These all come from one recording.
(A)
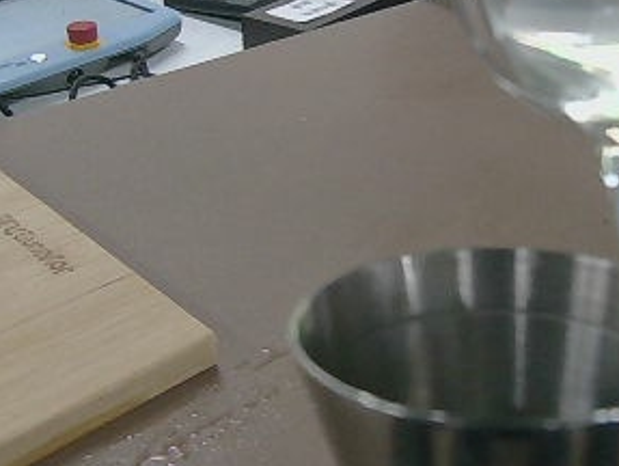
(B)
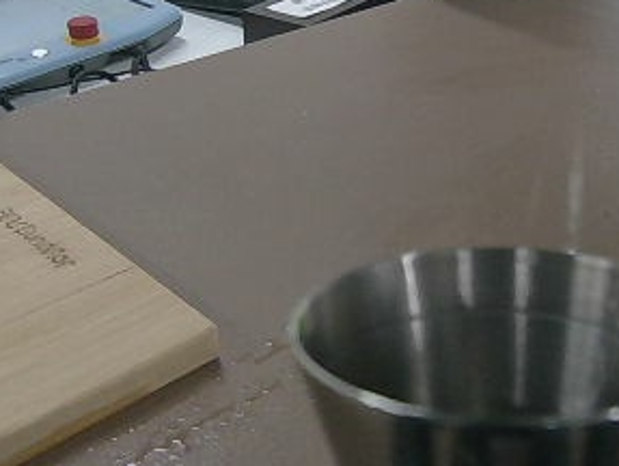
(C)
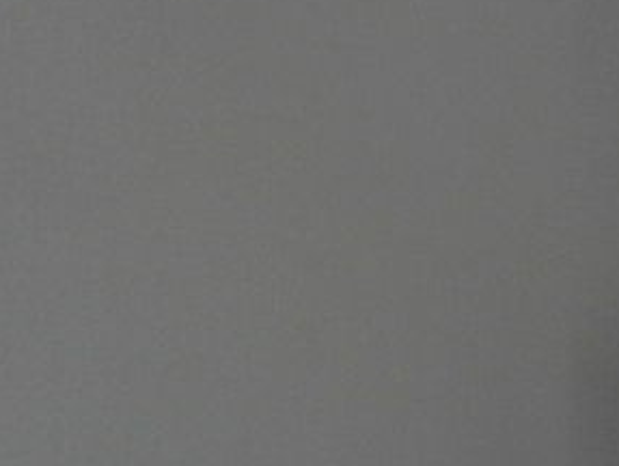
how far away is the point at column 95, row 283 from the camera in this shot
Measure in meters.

0.364 metres

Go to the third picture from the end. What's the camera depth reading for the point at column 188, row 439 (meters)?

0.409 metres

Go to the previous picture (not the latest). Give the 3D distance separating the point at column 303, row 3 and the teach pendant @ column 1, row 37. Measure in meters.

0.299 metres

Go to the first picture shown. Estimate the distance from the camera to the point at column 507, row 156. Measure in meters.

0.606 metres

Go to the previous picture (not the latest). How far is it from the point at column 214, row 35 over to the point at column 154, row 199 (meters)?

0.535 metres

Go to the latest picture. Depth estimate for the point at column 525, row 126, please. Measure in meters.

0.365 metres

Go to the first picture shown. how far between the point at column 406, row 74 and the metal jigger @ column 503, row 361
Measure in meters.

0.606 metres

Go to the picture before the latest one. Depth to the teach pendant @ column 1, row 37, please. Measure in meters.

1.004 metres

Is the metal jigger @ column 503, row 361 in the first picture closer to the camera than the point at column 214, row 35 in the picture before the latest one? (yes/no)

Yes

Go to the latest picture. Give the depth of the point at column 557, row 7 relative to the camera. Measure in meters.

0.363 metres

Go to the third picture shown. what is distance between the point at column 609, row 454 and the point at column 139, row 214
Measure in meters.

0.193 metres

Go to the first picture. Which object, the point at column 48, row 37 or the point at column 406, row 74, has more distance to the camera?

The point at column 48, row 37

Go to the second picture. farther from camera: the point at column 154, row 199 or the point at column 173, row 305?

The point at column 154, row 199

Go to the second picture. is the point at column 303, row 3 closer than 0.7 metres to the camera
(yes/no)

No

